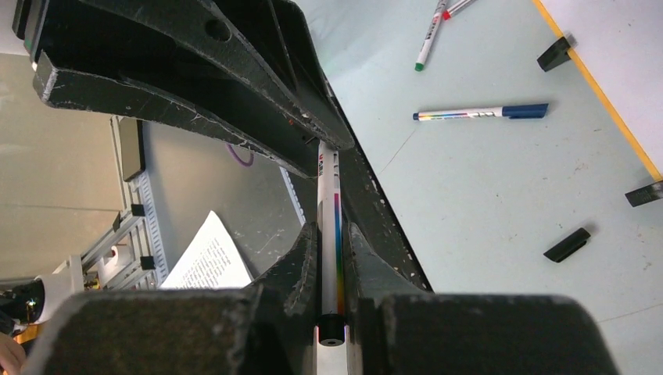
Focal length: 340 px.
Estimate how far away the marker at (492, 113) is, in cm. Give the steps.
True size ~ 13.8 cm
Endpoints: (414, 119), (546, 110)
Size in pixels = sqrt((546 - 414)**2 + (119 - 110)**2) = 132 px
Distance from the camera = focal length * true size / size in pixels = 340 * 13.8 / 132 = 35.5 cm
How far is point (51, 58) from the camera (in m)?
0.115
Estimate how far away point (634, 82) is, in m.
0.273
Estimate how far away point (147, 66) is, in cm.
13.5
